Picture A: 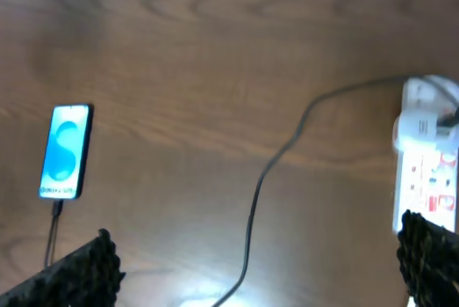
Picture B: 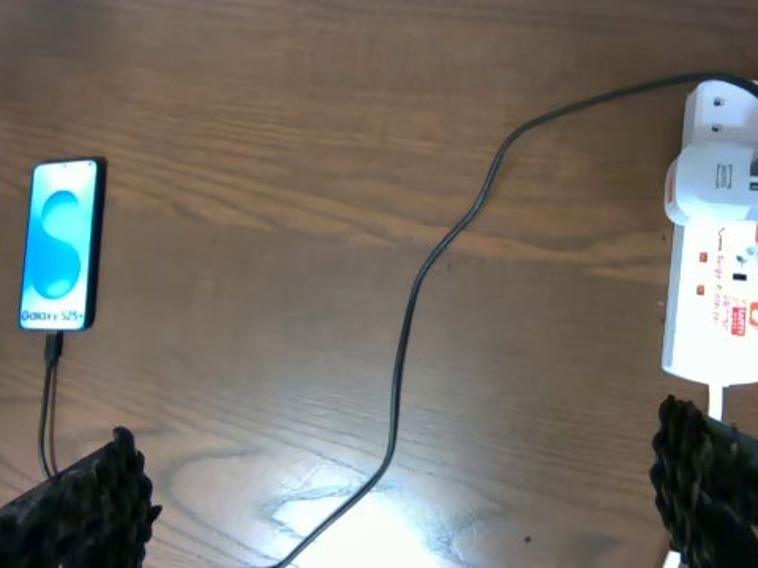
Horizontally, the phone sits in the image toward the left.
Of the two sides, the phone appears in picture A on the left.
